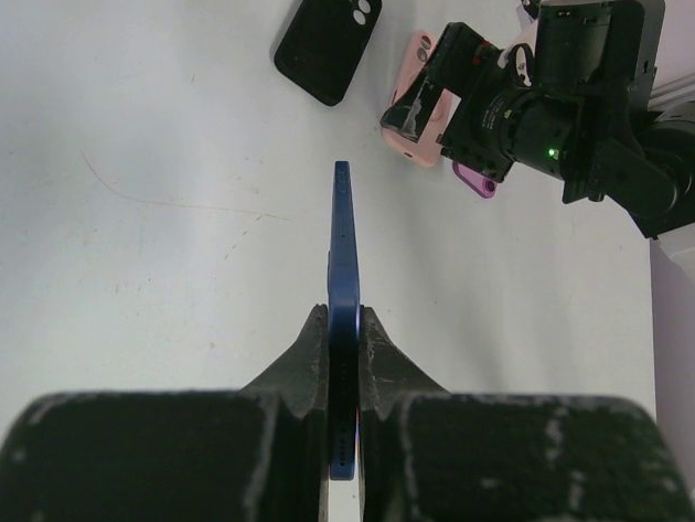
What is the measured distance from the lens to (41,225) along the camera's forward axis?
29.0 centimetres

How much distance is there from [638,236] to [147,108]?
78.9cm

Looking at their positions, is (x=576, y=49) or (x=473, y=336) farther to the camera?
(x=473, y=336)

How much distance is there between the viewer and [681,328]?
0.735 metres

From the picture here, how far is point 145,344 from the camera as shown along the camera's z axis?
12.46 inches

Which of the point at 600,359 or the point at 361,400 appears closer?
the point at 361,400

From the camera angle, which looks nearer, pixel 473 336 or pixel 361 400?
pixel 361 400

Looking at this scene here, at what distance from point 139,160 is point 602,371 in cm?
67.9

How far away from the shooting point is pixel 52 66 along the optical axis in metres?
0.302

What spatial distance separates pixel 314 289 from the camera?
397 mm

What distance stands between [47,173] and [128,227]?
61 mm

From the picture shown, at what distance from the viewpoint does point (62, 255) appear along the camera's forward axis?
0.966 feet

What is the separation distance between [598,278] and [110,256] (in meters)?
0.665

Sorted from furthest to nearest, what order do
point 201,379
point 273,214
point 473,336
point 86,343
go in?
point 473,336
point 273,214
point 201,379
point 86,343

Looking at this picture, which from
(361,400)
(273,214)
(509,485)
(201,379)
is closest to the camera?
(509,485)

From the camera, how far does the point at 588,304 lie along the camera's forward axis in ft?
2.095

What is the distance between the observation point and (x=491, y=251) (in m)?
0.532

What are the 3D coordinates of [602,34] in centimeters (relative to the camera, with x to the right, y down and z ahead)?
(15.8, -14.0, 26.1)

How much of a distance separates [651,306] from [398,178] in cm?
58.7

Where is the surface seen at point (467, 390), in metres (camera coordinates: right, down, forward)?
(0.137, 0.148, 0.489)

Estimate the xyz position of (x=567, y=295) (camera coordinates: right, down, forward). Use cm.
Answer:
(31.8, 4.9, 61.1)

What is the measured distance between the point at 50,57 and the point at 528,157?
1.171ft

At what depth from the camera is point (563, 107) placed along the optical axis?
0.297m
